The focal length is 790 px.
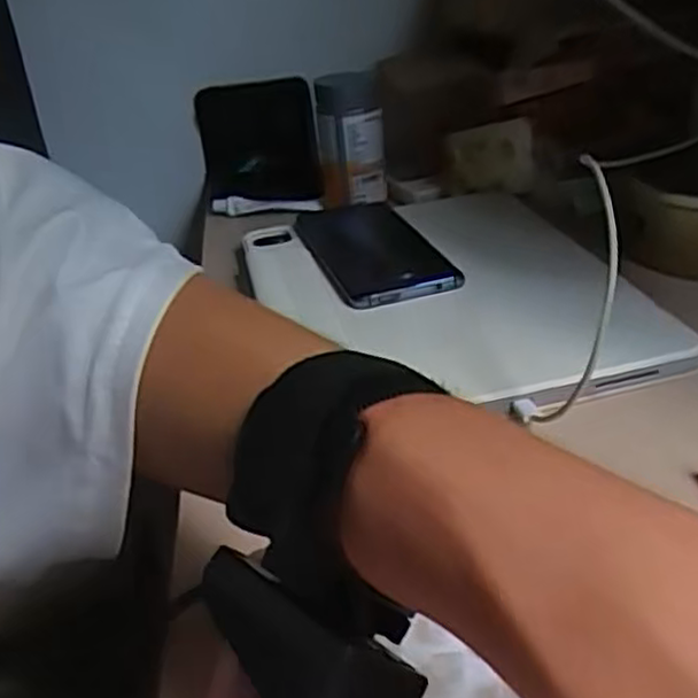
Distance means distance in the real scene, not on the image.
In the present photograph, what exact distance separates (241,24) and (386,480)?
749mm

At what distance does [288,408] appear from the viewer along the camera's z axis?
7.70 inches

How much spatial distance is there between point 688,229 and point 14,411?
404 mm

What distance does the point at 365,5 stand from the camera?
0.743 meters

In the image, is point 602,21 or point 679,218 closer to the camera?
point 679,218

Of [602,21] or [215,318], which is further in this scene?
[602,21]

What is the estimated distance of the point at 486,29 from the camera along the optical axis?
592 millimetres

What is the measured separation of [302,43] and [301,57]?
1.45 inches

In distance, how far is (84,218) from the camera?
0.820 feet

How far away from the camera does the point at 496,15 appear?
0.573 m

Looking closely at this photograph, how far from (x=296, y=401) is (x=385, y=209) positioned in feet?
1.395

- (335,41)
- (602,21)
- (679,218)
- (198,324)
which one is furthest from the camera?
(335,41)

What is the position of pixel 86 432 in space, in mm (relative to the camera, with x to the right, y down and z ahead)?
(-77, 25, 235)

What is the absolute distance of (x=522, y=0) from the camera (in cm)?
54.6

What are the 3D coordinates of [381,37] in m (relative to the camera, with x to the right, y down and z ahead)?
(0.034, -0.315, 0.811)

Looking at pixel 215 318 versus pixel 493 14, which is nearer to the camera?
pixel 215 318

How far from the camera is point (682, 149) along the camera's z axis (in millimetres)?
486

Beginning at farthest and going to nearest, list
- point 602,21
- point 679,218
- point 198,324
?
point 602,21 → point 679,218 → point 198,324

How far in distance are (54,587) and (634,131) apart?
0.846m

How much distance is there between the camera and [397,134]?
25.51 inches

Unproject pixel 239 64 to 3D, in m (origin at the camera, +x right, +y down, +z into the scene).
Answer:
(-0.122, -0.318, 0.903)

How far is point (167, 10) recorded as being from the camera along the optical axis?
0.810 metres

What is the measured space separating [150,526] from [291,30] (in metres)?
0.579
